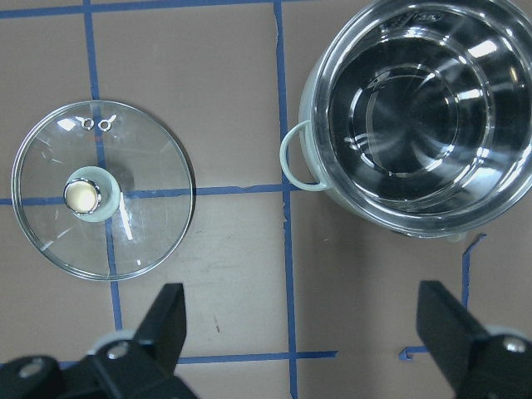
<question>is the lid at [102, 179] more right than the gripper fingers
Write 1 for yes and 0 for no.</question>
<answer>0</answer>
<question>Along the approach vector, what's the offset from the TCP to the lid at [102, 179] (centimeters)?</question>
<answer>30.8 cm</answer>
